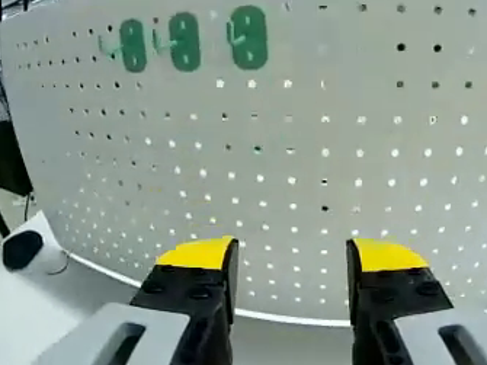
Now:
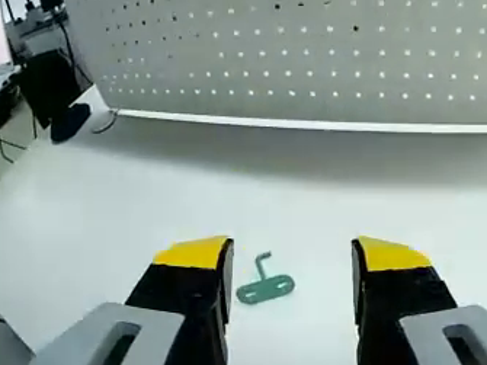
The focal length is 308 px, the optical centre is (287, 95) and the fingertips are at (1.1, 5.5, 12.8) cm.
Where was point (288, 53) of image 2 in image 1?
[246, 229]
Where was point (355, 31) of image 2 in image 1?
[324, 211]
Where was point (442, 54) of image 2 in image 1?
[425, 232]
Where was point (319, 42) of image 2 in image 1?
[280, 220]
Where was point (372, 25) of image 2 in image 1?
[346, 206]
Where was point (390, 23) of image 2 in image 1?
[367, 204]
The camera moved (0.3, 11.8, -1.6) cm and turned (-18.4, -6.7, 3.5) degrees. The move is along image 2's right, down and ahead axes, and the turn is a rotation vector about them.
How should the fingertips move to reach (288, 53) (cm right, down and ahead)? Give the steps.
Same point in image 1: (246, 229)
Lens distortion: too large to triangulate
Depth ≈ 32.5 cm
Right of the camera = (x − centre x) × depth / focal length = (288 − 287) × 32.5 / 308 = 0.1 cm
Down from the camera = (y − centre y) × depth / focal length = (53 − 95) × 32.5 / 308 = -4.4 cm
Offset = (right, down, depth) − fingertips = (0.1, -4.4, 32.5) − (1.1, 5.5, 12.8) = (-1.0, -9.9, 19.7) cm
Between the fingers? no
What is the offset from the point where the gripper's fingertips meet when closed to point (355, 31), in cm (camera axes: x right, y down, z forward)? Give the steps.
Same point in image 1: (324, 211)
Lens distortion: too large to triangulate
Depth ≈ 29.2 cm
Right of the camera ≈ 6.7 cm
Down from the camera ≈ -6.3 cm
Offset = (right, down, depth) − fingertips = (6.7, -6.3, 29.2) − (1.1, 5.5, 12.8) = (5.6, -11.8, 16.4) cm
Between the fingers? no
